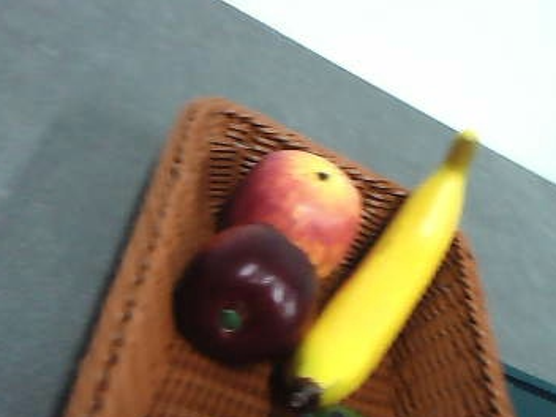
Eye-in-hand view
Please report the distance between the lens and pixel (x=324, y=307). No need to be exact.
40 centimetres
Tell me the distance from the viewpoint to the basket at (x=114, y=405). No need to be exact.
24 centimetres
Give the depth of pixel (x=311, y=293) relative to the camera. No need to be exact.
33 centimetres
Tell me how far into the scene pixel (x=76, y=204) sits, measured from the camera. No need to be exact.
39 centimetres
